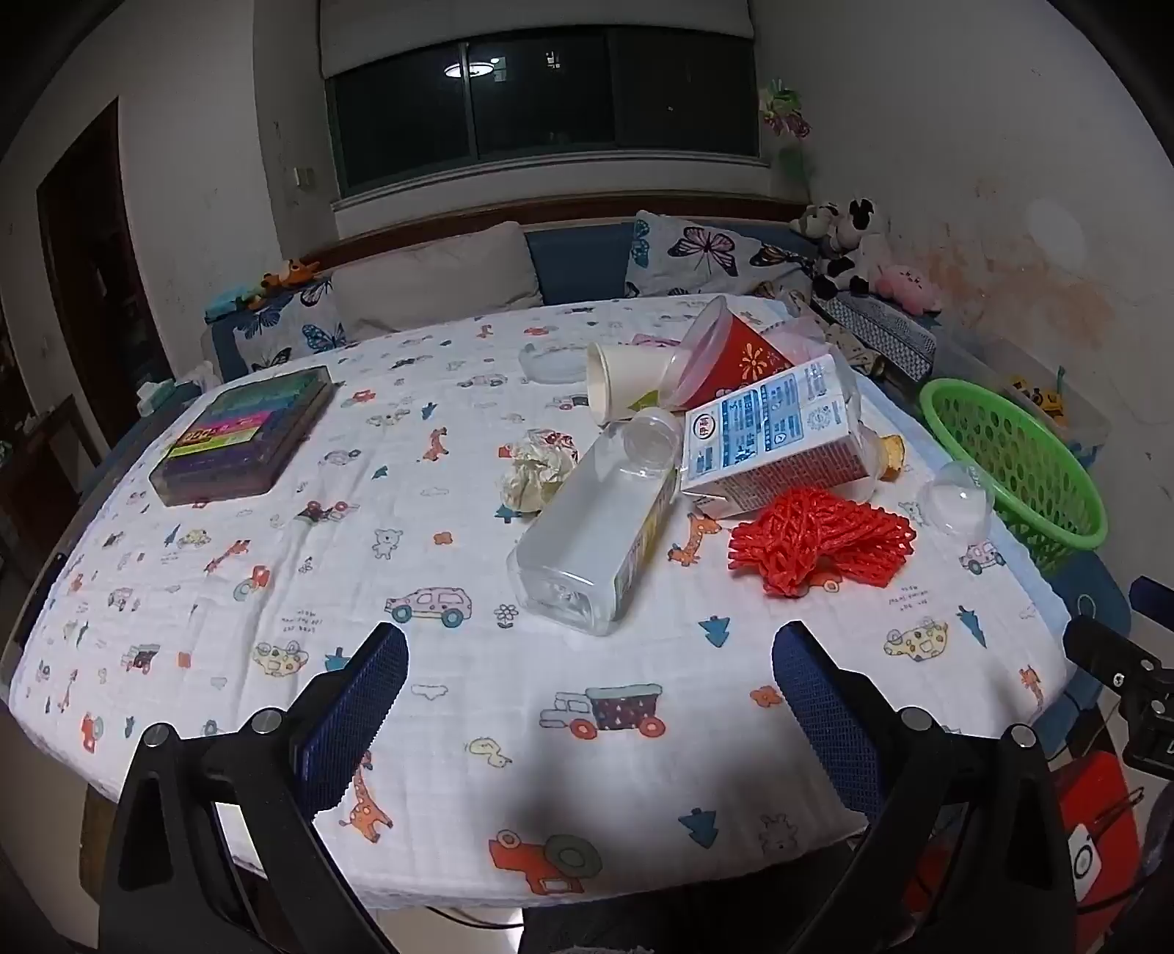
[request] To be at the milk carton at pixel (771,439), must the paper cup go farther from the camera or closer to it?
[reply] closer
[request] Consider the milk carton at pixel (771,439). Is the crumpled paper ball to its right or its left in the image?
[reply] left
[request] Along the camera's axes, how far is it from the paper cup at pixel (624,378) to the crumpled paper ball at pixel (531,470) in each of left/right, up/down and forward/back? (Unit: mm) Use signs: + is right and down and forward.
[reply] -62, +75, -66
